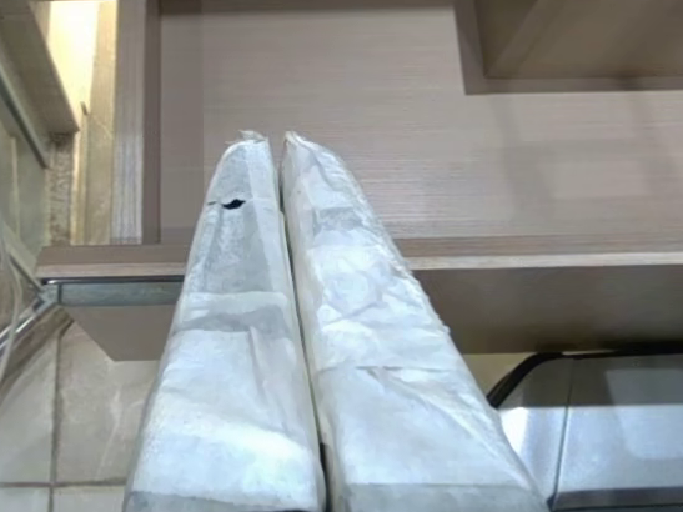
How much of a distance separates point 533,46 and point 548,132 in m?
0.067

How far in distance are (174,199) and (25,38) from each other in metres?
0.197

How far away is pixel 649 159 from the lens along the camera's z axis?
59.7cm

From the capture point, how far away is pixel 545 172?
581 millimetres

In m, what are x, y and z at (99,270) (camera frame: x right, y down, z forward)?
(-0.099, 0.006, 0.310)

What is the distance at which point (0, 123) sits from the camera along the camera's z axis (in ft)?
1.927

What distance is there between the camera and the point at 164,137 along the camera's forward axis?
54.5 cm

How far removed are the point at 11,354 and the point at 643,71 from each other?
0.566m

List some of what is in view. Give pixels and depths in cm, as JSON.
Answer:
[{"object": "drawer", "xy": [527, 155], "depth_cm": 58.4}]

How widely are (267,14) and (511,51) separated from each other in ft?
0.576

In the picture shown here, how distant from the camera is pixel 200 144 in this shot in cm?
54.7

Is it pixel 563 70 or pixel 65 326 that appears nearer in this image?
pixel 563 70

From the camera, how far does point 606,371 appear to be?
55.9 centimetres

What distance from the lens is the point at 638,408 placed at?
556 millimetres

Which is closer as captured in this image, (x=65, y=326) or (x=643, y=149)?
(x=643, y=149)

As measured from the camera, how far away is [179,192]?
535 millimetres

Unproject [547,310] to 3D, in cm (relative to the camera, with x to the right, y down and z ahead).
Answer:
(9.9, 2.7, 42.8)
